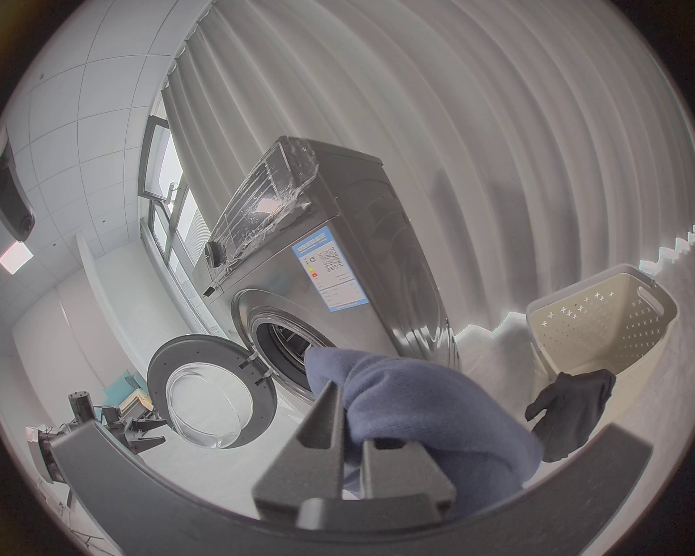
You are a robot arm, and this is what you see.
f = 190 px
**Which one is more distant from the lens: point (380,220) or point (470,311)?**
point (470,311)

**Which one is more distant from the lens: point (323,328) or point (277,213)?**
point (323,328)

**Which one is more distant from the lens: point (262,413) or point (472,316)?**
point (472,316)

